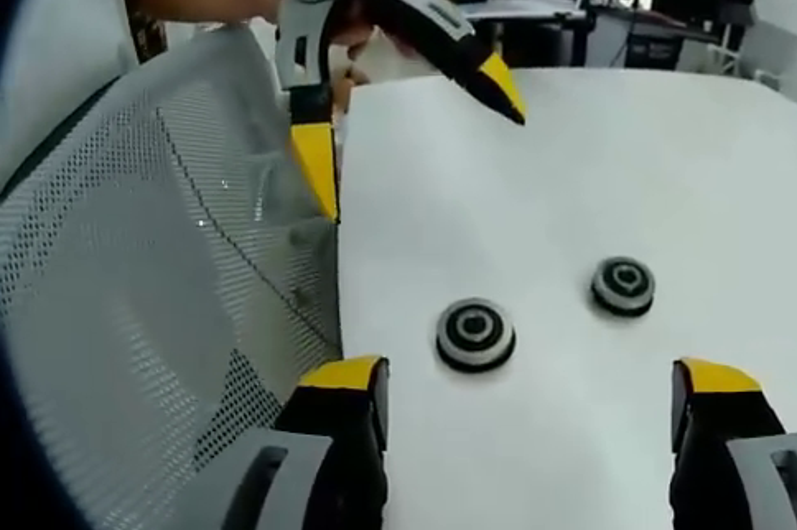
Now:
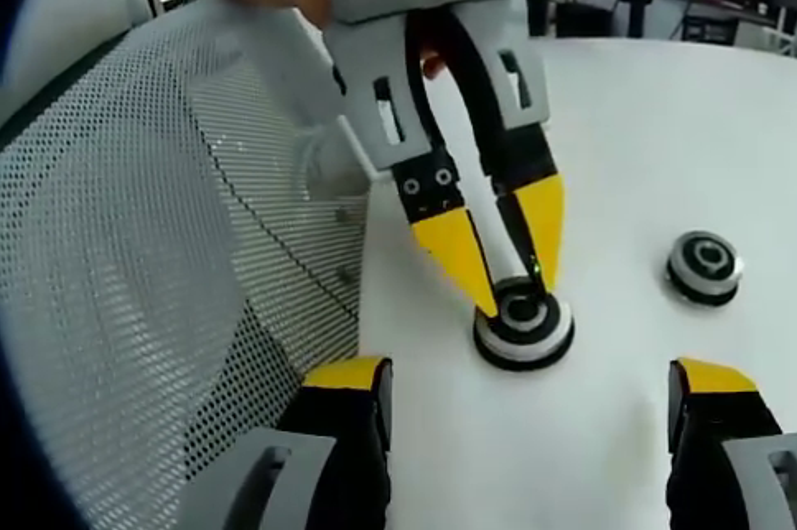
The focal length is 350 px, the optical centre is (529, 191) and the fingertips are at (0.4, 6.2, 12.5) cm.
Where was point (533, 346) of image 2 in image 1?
[484, 352]
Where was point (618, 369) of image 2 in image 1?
[554, 372]
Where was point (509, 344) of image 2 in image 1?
[465, 351]
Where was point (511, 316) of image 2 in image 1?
[465, 328]
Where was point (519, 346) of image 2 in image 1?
[473, 352]
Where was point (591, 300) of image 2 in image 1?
[528, 315]
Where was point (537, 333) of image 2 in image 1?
[486, 342]
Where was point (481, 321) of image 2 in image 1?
[442, 331]
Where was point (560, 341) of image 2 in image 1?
[505, 348]
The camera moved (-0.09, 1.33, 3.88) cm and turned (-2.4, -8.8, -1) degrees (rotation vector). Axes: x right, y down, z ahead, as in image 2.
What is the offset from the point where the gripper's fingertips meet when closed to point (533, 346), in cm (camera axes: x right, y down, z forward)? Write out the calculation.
Same point in image 1: (484, 352)
Lens distortion: too large to triangulate
Estimated depth: about 13.1 cm
Right of the camera: about 0.2 cm
Down from the camera: about 6.3 cm
Offset = (right, down, depth) - fingertips = (0.2, 6.3, 13.1) - (0.4, 6.2, 12.5) = (-0.2, 0.1, 0.6) cm
If I closed now, would that point be between the fingertips? maybe
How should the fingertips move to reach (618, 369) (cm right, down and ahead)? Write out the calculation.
Same point in image 1: (554, 372)
Lens distortion: too large to triangulate
Estimated depth: about 13.8 cm
Right of the camera: about 4.0 cm
Down from the camera: about 8.0 cm
Offset = (right, down, depth) - fingertips = (4.0, 8.0, 13.8) - (0.4, 6.2, 12.5) = (3.6, 1.8, 1.3) cm
If I closed now, would that point be between the fingertips? maybe
